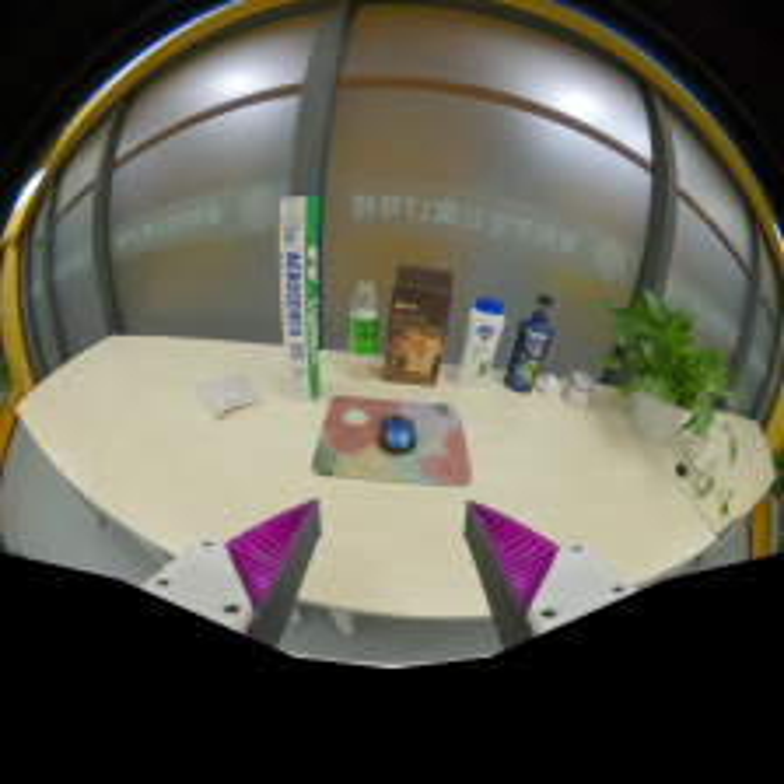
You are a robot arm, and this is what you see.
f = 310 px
**Quick check: the brown box wider than 5 centimetres?**
yes

**Of the two, the white bottle at x=484, y=323 and the blue mouse, which is closest to the camera?**
blue mouse

